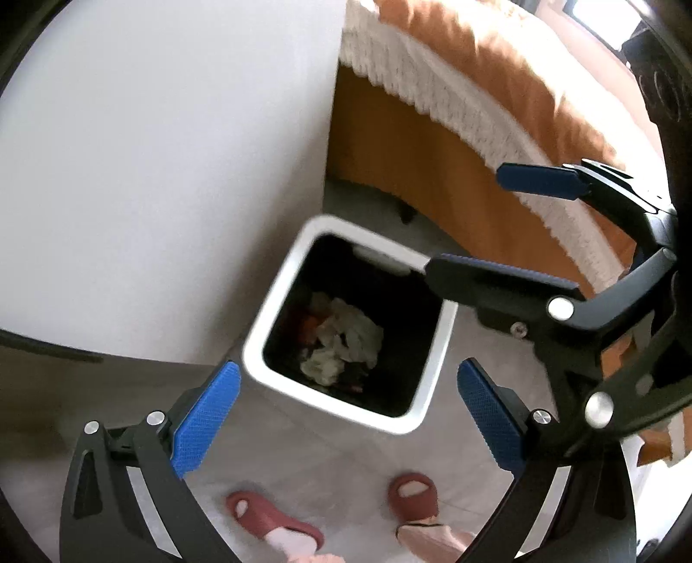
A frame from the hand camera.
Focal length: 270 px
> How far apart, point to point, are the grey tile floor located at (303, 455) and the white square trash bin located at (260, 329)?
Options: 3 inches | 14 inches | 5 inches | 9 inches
14 inches
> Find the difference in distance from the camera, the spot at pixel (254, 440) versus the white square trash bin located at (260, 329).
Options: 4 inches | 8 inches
8 inches
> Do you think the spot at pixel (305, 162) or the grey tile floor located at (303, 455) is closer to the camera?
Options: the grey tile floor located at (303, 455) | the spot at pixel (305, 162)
the spot at pixel (305, 162)
